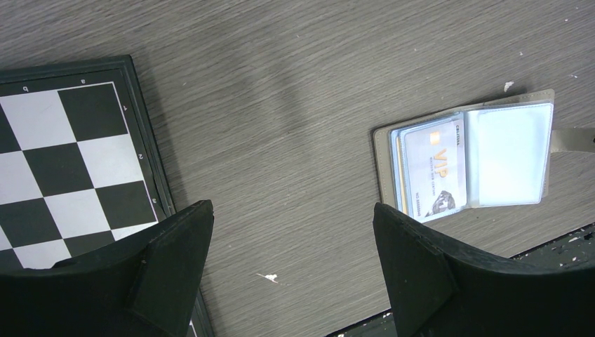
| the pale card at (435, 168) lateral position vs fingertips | 12.7cm right |
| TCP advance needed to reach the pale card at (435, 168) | 9.2cm |
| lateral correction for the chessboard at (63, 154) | 16.2cm left |
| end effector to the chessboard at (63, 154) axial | 6.3cm |
